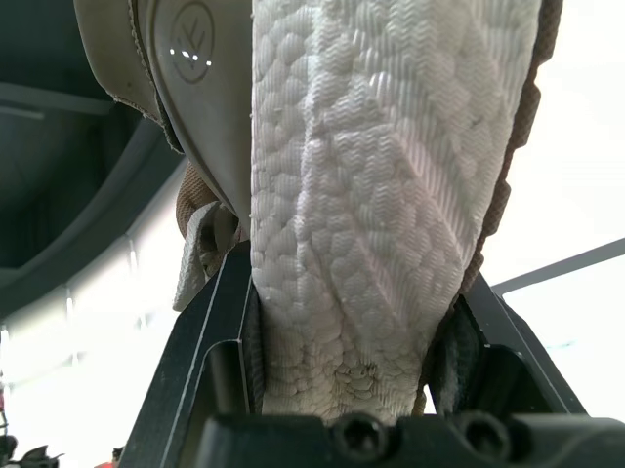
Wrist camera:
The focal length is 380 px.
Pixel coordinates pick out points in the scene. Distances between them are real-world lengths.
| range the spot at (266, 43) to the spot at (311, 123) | 0.015 m |
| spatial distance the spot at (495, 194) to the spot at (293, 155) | 0.035 m |
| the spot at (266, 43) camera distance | 0.061 m |
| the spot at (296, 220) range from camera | 0.061 m |
